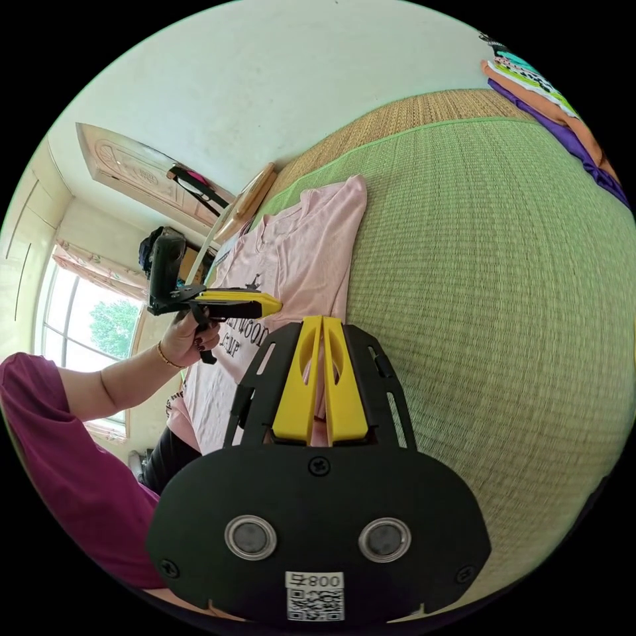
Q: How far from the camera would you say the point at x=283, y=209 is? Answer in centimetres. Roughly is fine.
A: In this image, the depth of the point at x=283, y=209 is roughly 38 centimetres.
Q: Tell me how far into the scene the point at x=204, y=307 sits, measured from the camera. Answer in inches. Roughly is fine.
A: In camera coordinates, the point at x=204, y=307 has a depth of 7 inches.
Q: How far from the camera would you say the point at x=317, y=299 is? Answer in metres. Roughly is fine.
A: The estimated depth of the point at x=317, y=299 from the camera is 0.20 metres.
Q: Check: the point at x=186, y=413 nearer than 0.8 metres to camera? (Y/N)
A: Y
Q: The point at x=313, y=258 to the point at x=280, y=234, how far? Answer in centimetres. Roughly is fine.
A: The estimated distance from the point at x=280, y=234 to the point at x=313, y=258 is 15 centimetres.
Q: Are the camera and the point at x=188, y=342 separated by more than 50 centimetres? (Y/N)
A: N
